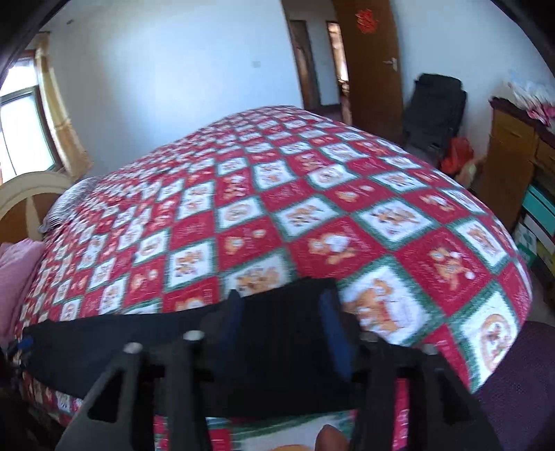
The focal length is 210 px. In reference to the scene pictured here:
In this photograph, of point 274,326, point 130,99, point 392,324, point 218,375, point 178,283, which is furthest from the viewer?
point 130,99

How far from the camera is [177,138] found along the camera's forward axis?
201.0 cm

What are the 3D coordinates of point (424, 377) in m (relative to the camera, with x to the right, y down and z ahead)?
(0.052, 0.050, 0.051)

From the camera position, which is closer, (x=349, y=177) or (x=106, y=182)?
(x=349, y=177)

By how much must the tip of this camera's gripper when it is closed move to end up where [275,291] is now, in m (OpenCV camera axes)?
(-0.006, 0.019, 0.087)

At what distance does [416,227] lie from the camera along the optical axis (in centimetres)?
22.3

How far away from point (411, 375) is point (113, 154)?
2859mm

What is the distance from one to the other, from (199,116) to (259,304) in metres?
2.397

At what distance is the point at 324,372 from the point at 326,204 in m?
0.251

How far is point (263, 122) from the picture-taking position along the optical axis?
0.907 m

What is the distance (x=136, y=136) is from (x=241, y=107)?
4.125ft

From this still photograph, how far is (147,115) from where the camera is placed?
171.0cm

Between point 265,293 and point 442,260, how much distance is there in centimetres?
19.2

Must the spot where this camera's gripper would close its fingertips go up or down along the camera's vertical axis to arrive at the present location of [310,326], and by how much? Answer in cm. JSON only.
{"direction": "down", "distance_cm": 4.2}

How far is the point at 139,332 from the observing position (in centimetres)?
22.4

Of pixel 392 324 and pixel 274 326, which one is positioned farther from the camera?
pixel 274 326

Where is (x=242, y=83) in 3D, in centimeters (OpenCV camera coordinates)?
(-41.1, -169.0, 185.0)

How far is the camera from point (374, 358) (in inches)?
2.57

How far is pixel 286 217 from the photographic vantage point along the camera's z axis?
336 millimetres

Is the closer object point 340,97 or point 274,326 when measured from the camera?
point 274,326

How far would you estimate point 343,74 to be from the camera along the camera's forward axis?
3.335m

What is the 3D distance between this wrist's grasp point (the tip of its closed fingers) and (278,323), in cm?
7.7

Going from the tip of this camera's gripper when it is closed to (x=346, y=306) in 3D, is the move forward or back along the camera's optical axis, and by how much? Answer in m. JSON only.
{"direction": "forward", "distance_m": 0.046}

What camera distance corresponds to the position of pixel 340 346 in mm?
80

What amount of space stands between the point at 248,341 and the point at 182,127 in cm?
245.5

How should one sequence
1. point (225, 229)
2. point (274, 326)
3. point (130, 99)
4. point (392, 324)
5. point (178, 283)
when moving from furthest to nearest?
point (130, 99), point (225, 229), point (178, 283), point (274, 326), point (392, 324)

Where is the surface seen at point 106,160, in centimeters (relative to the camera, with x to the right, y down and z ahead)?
(-207.6, -93.6, 178.7)
